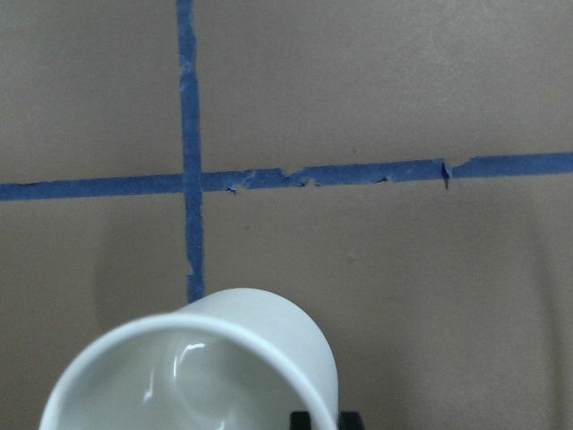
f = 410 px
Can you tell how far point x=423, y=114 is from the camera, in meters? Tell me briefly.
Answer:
From the viewpoint of this photo, point x=423, y=114 is 0.200 m away.
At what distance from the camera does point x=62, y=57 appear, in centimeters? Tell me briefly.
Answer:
The depth of point x=62, y=57 is 22.7 cm.
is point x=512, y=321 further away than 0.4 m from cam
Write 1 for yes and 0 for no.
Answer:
0
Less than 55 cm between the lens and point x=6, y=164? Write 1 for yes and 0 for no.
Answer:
1
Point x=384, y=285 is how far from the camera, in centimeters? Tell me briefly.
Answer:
Relative to the camera, point x=384, y=285 sits at a depth of 19.9 cm.
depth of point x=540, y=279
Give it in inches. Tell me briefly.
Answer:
Seen from the camera, point x=540, y=279 lies at a depth of 7.5 in.
